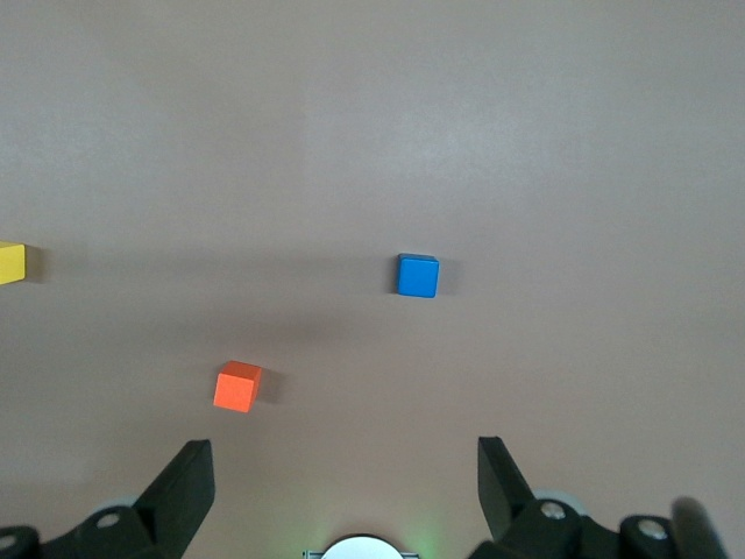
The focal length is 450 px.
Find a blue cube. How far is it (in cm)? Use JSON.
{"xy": [418, 276], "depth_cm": 58.9}
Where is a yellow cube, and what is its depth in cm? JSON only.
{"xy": [9, 262], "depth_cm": 59.8}
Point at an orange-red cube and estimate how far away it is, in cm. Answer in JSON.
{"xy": [235, 386], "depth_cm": 62.0}
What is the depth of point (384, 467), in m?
0.70
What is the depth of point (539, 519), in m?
0.10
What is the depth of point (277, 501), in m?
0.71
